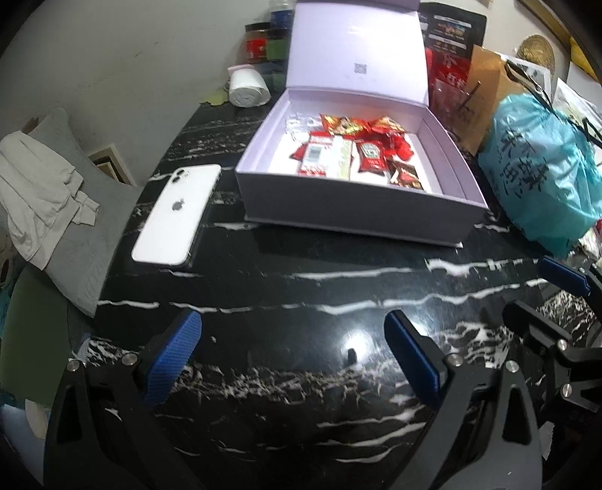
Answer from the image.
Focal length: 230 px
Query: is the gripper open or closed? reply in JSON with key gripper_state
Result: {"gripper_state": "open"}
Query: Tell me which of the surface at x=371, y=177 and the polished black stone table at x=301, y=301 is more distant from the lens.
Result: the surface at x=371, y=177
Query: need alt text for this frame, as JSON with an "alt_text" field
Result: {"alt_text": "Gripper fingers over a black marble-patterned table with a white phone, an open lilac box of small wrapped packets and a blue plastic bag"}
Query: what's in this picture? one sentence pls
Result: A glossy black table with white veins holds a white phone, an open lilac box with red and other small packets inside, and a blue bag on the right, with dark gripper fingers in the foreground.
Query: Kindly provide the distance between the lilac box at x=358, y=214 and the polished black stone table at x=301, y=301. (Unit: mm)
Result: about 88 mm
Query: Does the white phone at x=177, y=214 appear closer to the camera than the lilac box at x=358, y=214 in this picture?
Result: no
